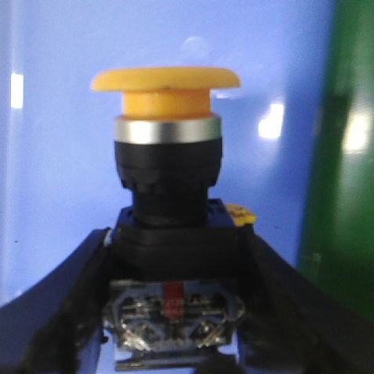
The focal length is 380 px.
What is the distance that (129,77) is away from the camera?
92 millimetres

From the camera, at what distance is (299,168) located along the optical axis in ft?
0.670

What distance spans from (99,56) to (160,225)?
0.469 feet

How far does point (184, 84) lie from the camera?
0.092m

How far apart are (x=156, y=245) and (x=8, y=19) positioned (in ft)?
0.593

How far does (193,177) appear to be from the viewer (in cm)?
10.0

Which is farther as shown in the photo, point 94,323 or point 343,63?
point 343,63

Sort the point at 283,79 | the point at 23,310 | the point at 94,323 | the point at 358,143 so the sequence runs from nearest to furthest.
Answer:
1. the point at 23,310
2. the point at 94,323
3. the point at 358,143
4. the point at 283,79

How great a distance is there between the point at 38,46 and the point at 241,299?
0.598ft

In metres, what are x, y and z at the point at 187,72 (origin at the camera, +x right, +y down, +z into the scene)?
(0.000, -0.028, 0.092)

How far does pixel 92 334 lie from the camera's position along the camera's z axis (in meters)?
0.097

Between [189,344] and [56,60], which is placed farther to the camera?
[56,60]

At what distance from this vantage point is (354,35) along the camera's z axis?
0.138 m

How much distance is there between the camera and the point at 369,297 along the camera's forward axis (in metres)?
0.149

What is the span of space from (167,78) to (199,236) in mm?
42

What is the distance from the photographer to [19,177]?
229 mm

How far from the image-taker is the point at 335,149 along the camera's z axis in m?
0.147

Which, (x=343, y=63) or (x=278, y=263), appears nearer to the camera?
(x=278, y=263)

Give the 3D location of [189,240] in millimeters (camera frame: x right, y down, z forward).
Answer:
(1, 14, 102)

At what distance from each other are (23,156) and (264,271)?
0.590 ft

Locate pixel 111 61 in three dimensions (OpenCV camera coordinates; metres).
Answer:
(-0.042, -0.071, 0.211)

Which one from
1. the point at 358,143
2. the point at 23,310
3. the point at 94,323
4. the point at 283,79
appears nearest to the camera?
the point at 23,310

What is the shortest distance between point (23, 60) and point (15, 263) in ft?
0.399
